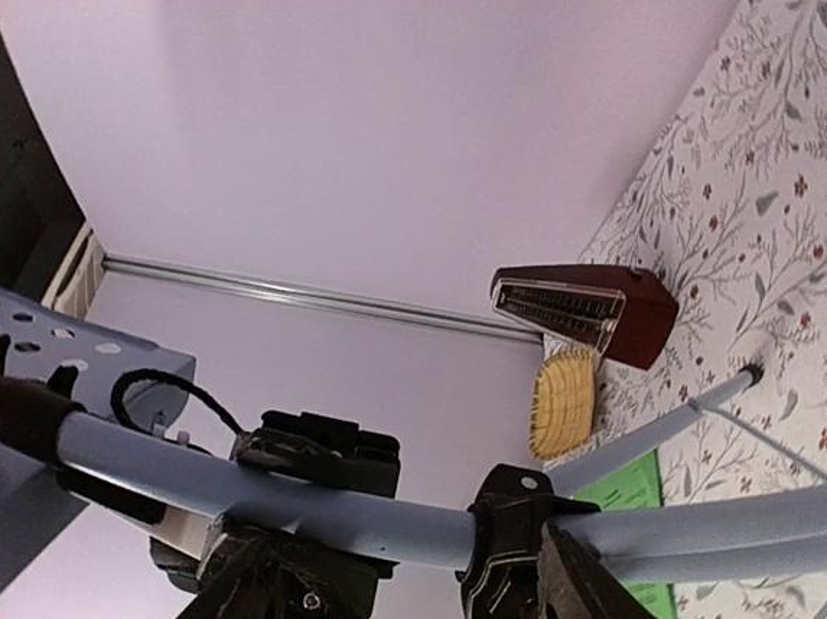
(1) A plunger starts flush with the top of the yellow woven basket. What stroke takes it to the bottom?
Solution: 0.025 meters
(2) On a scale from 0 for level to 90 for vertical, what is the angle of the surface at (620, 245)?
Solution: 0 degrees
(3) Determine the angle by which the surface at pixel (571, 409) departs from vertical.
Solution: 83 degrees
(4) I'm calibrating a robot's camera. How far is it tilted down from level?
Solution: 4 degrees
